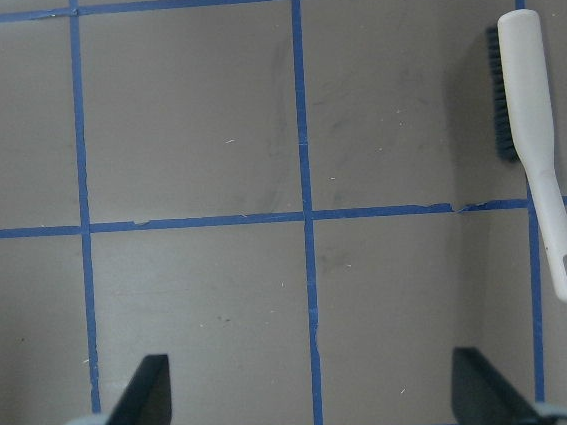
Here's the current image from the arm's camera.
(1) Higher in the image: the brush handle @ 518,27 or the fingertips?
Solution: The brush handle @ 518,27
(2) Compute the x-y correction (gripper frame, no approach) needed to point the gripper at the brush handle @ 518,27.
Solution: Right: 21.5cm, up: 18.5cm
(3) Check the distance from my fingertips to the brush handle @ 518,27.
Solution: About 41.0cm
